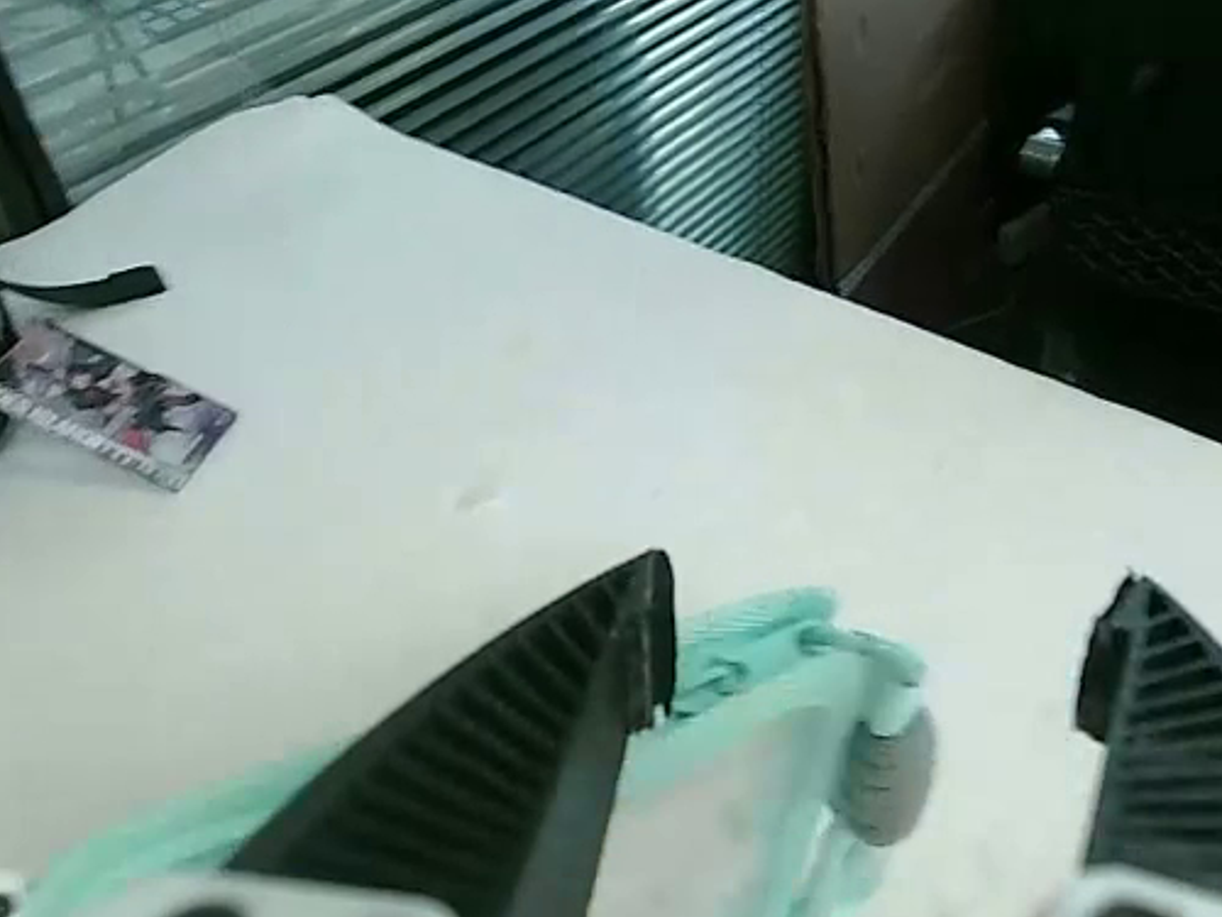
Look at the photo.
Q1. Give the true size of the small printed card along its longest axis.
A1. 9.9cm

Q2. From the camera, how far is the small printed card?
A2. 48.3cm

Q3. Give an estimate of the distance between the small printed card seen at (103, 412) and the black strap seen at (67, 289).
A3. 11.5cm

